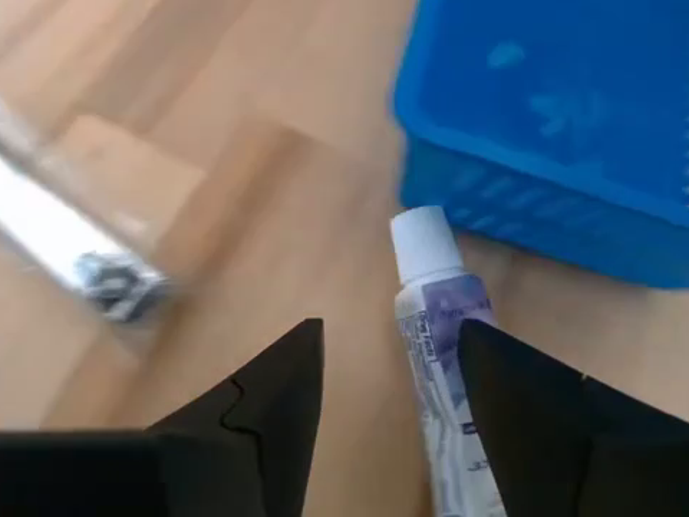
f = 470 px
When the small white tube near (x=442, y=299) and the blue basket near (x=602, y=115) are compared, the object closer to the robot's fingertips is the small white tube.
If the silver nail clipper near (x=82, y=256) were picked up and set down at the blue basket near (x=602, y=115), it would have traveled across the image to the right.
